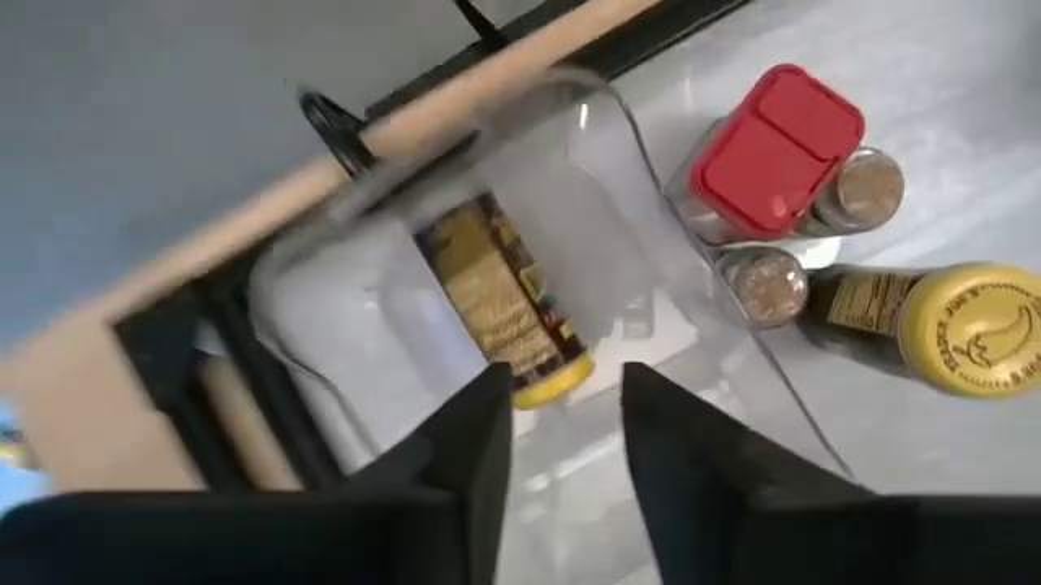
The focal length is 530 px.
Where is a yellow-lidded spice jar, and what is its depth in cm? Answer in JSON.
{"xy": [940, 324], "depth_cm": 18.7}
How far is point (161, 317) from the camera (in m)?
0.30
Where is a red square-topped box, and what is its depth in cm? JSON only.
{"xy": [778, 147], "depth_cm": 21.2}
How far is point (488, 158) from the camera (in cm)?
30.5
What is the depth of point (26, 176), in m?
0.37
